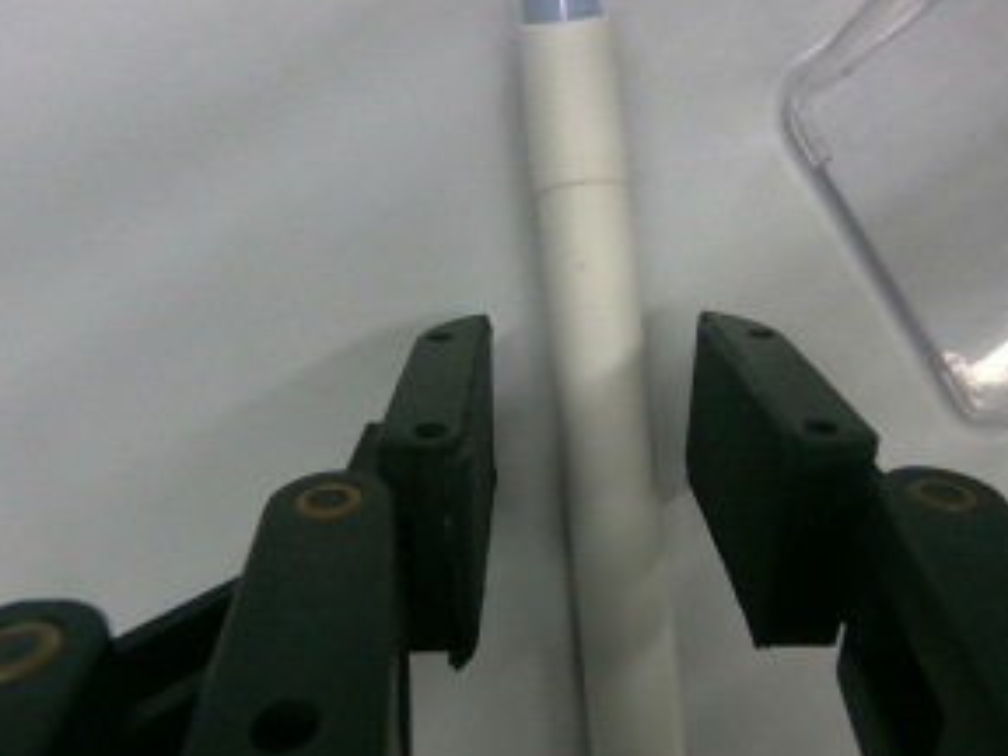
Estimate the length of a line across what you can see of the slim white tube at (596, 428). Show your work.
Physical size ≈ 1.1 cm
Edge pixels: (564, 432), (647, 423)
Size in pixels = √((647 - 564)² + (432 - 423)²) = 83 px
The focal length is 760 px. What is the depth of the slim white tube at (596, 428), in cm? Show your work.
Distance = focal length × physical size / size in pixels = 760 × 1.1 / 83 = 10.1 cm
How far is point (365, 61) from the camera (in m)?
0.107
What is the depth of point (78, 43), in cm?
10.6
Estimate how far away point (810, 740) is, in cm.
11.1
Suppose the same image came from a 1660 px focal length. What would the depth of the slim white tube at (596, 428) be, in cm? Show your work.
Distance = focal length × physical size / size in pixels = 1660 × 1.1 / 83 = 22.0 cm
